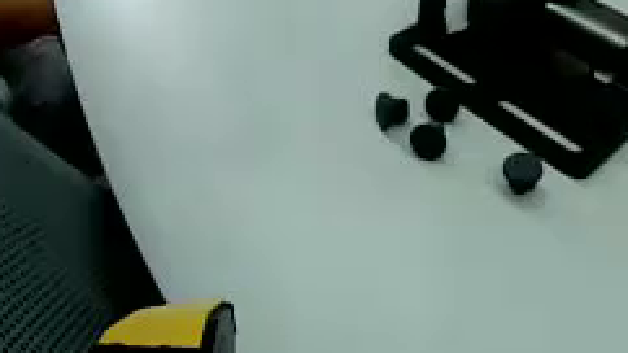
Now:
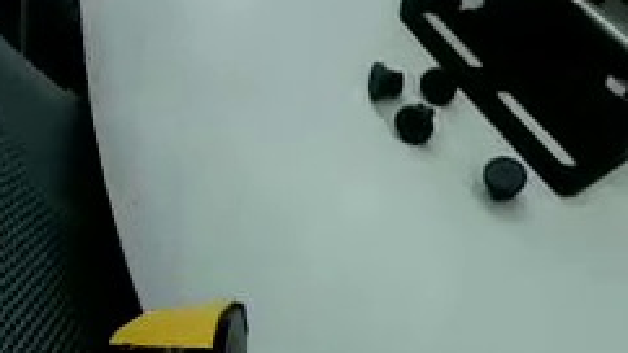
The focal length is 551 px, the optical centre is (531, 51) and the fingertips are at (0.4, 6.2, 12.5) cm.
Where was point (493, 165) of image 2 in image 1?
[509, 162]
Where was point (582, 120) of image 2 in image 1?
[580, 110]
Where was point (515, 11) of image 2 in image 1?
[498, 25]
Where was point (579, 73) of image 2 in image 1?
[569, 70]
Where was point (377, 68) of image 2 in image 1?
[382, 99]
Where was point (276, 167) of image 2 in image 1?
[301, 202]
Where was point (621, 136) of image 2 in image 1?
[618, 118]
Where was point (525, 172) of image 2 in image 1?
[540, 164]
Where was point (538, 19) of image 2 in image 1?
[521, 29]
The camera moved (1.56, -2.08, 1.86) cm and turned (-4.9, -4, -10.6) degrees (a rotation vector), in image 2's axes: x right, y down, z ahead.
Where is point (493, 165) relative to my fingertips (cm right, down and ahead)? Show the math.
Same point in image 1: (509, 162)
Lens distortion: small
With the camera's turn undone = (509, 162) rotated by (4.9, 4, 10.6) degrees = (532, 111)
Shift in y = 111 − 165 = -54 px
Pixels from centre = 111 − 51 = 60 px
Depth = (focal length × move down − pixels from centre × move ahead) ÷ shift = (551 × (-2.08) − 60 × 1.86) ÷ (-54) = (-1146.08 − 111.6) ÷ (-54) = -1257.68 ÷ (-54) = 23.3 cm
Right of the camera = (x − centre x) × depth ÷ focal length = (493 − 531) × 23.3 ÷ 551 = -1.6 cm
Down from the camera = (y − centre y) × depth ÷ focal length = (165 − 51) × 23.3 ÷ 551 = 4.8 cm
From the fingertips = (right, down, depth) − fingertips = (-1.6, 4.8, 23.3) − (0.4, 6.2, 12.5) = (-2.0, -1.4, 10.8) cm
Between the fingers? no
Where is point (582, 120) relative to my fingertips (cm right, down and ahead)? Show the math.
Same point in image 1: (580, 110)
Lens distortion: small
With the camera's turn undone = (580, 110) rotated by (4.9, 4, 10.6) degrees = (611, 75)
Shift in y = 75 − 120 = -45 px
Pixels from centre = 75 − 51 = 24 px
Depth = (focal length × move down − pixels from centre × move ahead) ÷ shift = (551 × (-2.08) − 24 × 1.86) ÷ (-45) = (-1146.08 − 44.64) ÷ (-45) = -1190.72 ÷ (-45) = 26.5 cm
Right of the camera = (x − centre x) × depth ÷ focal length = (582 − 531) × 26.5 ÷ 551 = 2.5 cm
Down from the camera = (y − centre y) × depth ÷ focal length = (120 − 51) × 26.5 ÷ 551 = 3.3 cm
From the fingertips = (right, down, depth) − fingertips = (2.5, 3.3, 26.5) − (0.4, 6.2, 12.5) = (2.1, -2.9, 14.0) cm
Between the fingers? no
